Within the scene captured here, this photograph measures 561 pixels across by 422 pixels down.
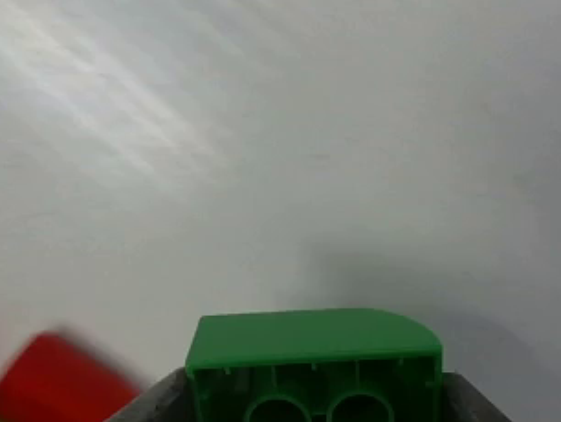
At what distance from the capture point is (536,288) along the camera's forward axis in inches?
6.34

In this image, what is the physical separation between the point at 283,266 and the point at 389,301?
0.03 meters

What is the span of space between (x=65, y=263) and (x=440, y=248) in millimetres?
92

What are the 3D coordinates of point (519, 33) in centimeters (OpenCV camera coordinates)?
(4.8, -3.6, 14.7)

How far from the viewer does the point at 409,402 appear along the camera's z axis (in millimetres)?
134

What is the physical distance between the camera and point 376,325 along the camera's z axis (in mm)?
138

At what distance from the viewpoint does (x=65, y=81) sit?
0.17 m

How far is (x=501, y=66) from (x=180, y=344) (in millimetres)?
101

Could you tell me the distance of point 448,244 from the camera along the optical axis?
0.16 metres

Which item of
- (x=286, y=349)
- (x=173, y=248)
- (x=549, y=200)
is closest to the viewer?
(x=286, y=349)

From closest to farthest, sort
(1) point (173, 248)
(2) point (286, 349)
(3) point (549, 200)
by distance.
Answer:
(2) point (286, 349) → (3) point (549, 200) → (1) point (173, 248)

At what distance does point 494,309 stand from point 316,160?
0.05 m

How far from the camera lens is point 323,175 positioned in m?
0.16

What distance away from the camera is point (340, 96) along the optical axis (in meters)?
0.16

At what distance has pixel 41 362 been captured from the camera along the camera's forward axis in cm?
18.5

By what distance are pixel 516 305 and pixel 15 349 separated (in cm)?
12.9

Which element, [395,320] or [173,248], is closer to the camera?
[395,320]

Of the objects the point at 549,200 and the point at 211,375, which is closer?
the point at 211,375

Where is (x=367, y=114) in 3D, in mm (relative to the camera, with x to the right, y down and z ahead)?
(19, -20, 157)

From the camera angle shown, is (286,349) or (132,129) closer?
(286,349)

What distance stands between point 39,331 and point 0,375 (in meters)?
0.01

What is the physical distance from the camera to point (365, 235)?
6.51 inches

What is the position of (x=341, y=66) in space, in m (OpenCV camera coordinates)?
(0.013, -0.030, 0.156)
